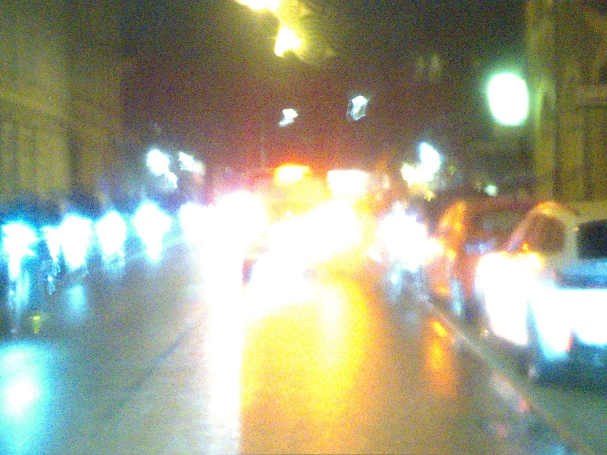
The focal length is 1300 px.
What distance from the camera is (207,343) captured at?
13608 mm

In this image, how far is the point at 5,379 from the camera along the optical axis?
37.9ft

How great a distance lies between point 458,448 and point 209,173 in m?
57.6

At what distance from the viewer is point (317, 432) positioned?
8.83 m

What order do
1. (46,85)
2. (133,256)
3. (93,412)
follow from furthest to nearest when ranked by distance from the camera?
1. (46,85)
2. (133,256)
3. (93,412)

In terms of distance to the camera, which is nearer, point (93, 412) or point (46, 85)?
point (93, 412)

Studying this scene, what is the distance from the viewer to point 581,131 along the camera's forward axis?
2811 cm

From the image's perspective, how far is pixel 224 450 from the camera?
8.08 m

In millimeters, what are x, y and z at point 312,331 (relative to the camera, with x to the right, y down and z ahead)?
(101, 1166, 14704)

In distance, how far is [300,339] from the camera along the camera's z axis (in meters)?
14.2

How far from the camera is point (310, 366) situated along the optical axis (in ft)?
39.1

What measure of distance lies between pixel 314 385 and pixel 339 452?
9.25 feet

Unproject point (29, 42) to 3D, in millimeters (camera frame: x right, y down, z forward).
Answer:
(-8932, -5993, 42476)

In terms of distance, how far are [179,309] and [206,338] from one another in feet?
11.1

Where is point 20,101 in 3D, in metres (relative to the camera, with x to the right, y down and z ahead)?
(-8.72, -3.86, 40.14)

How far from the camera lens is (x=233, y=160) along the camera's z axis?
6531cm

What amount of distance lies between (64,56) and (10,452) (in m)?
41.5

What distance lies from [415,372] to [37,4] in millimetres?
34177

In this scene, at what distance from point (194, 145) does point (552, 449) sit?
7090 centimetres

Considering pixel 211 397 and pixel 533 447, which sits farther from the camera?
pixel 211 397

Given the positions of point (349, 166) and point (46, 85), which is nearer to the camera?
point (46, 85)

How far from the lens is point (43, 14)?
4458cm

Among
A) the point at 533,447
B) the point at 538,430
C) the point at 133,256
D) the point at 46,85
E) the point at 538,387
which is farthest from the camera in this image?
the point at 46,85
